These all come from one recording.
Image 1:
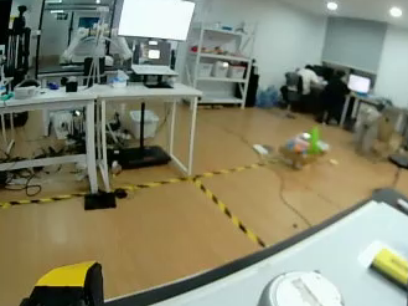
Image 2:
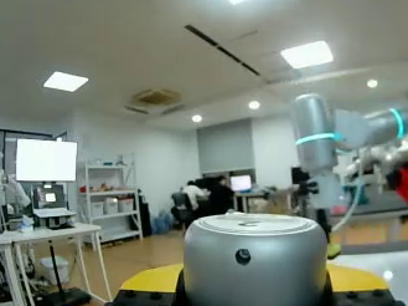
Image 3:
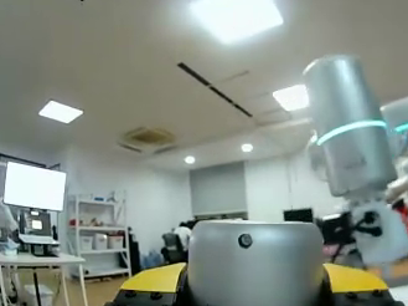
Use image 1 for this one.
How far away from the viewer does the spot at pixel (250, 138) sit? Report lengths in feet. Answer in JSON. {"answer_ft": 11.2}
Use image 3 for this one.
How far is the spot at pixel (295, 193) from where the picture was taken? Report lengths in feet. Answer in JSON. {"answer_ft": 15.6}
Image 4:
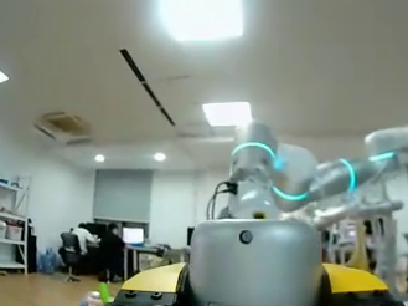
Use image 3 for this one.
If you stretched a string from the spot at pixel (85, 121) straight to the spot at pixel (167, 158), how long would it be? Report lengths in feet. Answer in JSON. {"answer_ft": 6.8}
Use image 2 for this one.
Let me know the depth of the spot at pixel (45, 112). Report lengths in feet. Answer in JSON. {"answer_ft": 15.1}
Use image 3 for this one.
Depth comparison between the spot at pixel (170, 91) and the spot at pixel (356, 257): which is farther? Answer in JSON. {"answer": "spot at pixel (170, 91)"}
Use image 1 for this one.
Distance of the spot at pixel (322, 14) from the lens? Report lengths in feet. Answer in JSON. {"answer_ft": 15.6}
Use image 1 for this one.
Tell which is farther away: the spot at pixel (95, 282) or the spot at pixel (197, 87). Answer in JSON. {"answer": "spot at pixel (197, 87)"}
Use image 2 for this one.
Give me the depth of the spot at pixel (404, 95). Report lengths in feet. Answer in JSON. {"answer_ft": 13.1}
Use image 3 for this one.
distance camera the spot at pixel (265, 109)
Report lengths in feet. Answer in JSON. {"answer_ft": 12.3}
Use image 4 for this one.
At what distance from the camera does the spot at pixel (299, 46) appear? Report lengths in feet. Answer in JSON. {"answer_ft": 7.2}
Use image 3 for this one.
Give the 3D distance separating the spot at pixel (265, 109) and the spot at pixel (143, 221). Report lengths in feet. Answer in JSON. {"answer_ft": 11.2}
